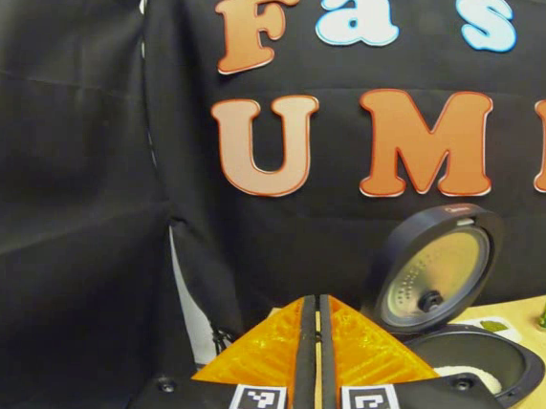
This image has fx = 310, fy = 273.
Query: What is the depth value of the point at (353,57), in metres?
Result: Its depth is about 0.717 m.
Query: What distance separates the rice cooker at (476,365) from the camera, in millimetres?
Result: 351 mm from the camera.
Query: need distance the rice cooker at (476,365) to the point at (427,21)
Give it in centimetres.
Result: 94.2 cm
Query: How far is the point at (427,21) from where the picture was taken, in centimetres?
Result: Somewhere near 62.8 cm.
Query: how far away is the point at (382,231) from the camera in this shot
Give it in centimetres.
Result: I'd estimate 80.2 cm.
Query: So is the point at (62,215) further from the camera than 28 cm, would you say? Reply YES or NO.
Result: YES
